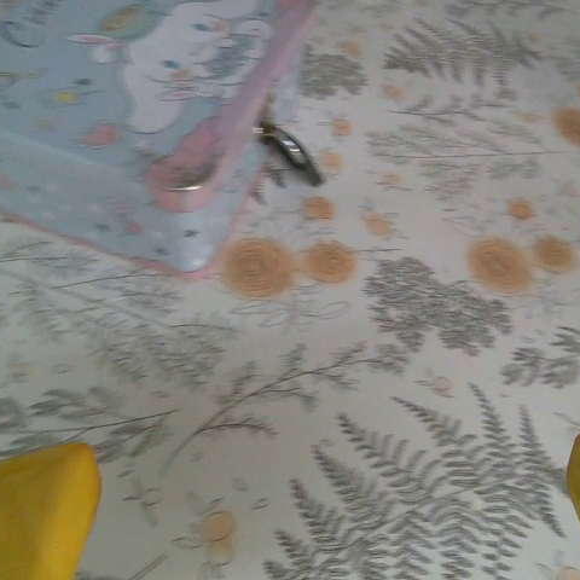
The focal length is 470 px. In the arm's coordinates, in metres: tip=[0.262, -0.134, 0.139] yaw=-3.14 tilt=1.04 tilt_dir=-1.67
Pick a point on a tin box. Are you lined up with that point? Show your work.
Tin box: at (102, 109)
Going straight down, the gripper lands at: (281, 533)
Error right in the image ≈ -0.091 m
Error up in the image ≈ 0.154 m
Image right, in the arm's axes = (cos(yaw), sin(yaw)) = (cos(-3.14), sin(-3.14)) = (-1.000, -0.002)
Image up, in the arm's axes = (-sin(yaw), cos(yaw)) = (0.002, -1.000)
Move = error right × image right + error up × image up = -0.091 × (-1.000, -0.002) + 0.154 × (0.002, -1.000) = (0.091, -0.154) m
Target = tip + move = (0.262, -0.134) + (0.091, -0.154) = (0.353, -0.288) m
Distance to move = √(0.091² + (-0.154)²) = 0.179 m
Lined up (within 0.02 m)? 0.179 ≥ 0.02, so no
